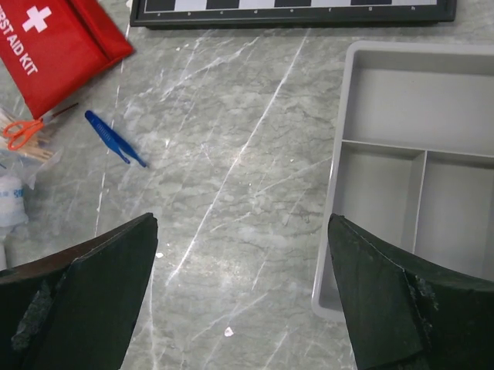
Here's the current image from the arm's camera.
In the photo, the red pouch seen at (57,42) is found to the left of the gripper.
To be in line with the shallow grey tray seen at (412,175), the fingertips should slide 14.4cm right.
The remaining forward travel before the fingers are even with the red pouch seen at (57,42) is 25.3cm.
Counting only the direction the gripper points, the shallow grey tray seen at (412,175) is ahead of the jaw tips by 9.4cm.
